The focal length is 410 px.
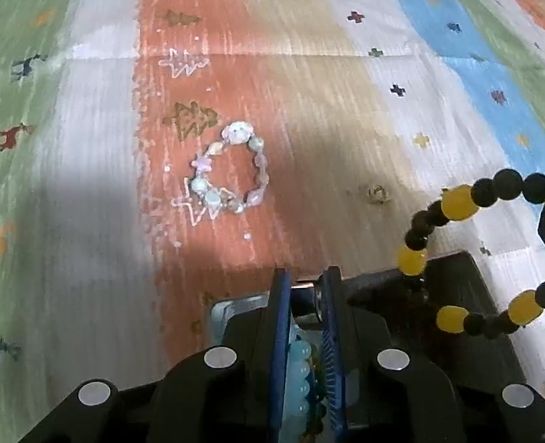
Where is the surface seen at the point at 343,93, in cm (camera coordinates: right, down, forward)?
(6.1, -11.1, 33.7)

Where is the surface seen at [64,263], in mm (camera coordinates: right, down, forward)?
(-125, 27, 220)

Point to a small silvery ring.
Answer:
(308, 309)

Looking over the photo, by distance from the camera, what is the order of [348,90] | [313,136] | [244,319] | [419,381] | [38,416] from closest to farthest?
[419,381] < [244,319] < [38,416] < [313,136] < [348,90]

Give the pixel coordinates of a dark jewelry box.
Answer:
(457, 276)

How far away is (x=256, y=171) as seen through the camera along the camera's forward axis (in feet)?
0.921

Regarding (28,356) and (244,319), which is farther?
(28,356)

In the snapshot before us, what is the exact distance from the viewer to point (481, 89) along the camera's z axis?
381 millimetres

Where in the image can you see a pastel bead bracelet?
[229,174]

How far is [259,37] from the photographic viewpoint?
0.356m

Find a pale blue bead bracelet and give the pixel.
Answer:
(298, 375)

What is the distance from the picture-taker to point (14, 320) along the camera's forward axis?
195 millimetres

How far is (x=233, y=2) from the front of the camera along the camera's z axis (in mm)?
380

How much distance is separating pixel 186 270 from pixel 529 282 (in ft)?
0.812

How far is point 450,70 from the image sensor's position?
0.383 metres

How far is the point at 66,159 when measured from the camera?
0.836 feet

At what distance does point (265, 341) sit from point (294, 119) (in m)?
0.248

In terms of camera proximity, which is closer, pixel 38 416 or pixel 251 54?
pixel 38 416

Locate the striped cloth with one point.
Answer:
(35,144)

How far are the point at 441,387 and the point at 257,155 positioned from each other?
0.233m

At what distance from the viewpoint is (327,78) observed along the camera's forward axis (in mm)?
343

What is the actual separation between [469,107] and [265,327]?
35.9 cm
